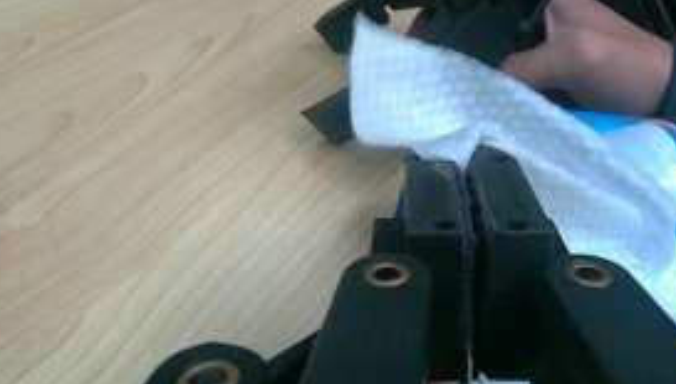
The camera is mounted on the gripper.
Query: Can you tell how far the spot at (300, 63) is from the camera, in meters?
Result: 0.321
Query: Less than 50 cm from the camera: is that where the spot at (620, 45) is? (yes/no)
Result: yes
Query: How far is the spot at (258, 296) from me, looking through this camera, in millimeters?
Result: 220
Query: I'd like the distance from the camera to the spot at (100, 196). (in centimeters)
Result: 24.6
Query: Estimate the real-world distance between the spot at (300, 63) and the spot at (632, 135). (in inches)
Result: 7.8
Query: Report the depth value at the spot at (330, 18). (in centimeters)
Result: 31.2
